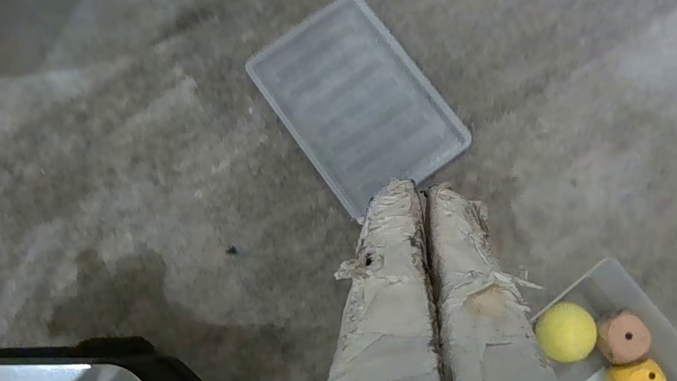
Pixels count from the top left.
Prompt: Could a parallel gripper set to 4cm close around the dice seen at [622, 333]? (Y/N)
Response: N

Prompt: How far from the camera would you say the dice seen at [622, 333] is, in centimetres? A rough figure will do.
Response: Approx. 54cm

